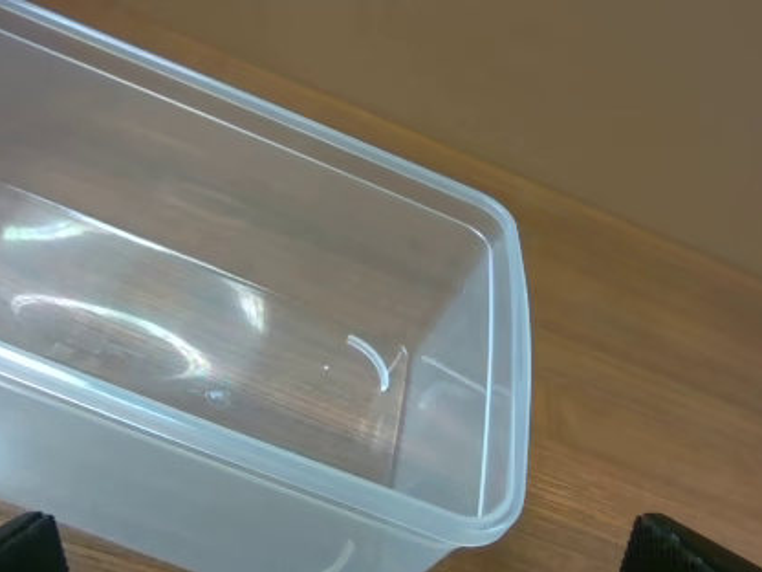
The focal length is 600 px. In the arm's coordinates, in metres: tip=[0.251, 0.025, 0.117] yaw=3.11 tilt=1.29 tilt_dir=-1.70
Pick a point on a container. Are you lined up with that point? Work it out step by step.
Container: at (134, 303)
Where the gripper would land, going straight down: below the image
Offset right in the image ≈ -0.069 m
Offset up in the image ≈ 0.181 m
Image right, in the arm's axes = (cos(yaw), sin(yaw)) = (cos(3.11), sin(3.11)) = (-1.000, 0.032)
Image up, in the arm's axes = (-sin(yaw), cos(yaw)) = (-0.032, -1.000)
Move = offset right × image right + offset up × image up = -0.069 × (-1.000, 0.032) + 0.181 × (-0.032, -1.000) = (0.063, -0.183) m
Target = tip + move = (0.251, 0.025) + (0.063, -0.183) = (0.314, -0.158) m
Length of the move = √(0.063² + (-0.183)²) = 0.194 m
Lined up (within 0.02 m)? 0.194 ≥ 0.02, so no
